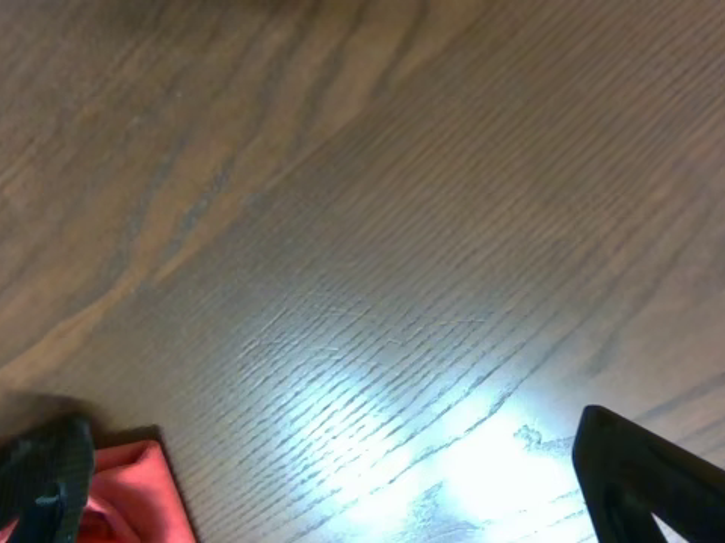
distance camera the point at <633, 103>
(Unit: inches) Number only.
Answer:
9.3
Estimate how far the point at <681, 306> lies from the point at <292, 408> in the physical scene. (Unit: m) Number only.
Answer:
0.207
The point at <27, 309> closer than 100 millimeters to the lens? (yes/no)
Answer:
No
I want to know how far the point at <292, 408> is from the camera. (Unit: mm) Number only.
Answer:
262
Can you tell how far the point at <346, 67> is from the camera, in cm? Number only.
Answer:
22.7
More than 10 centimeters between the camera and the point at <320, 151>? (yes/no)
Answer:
Yes
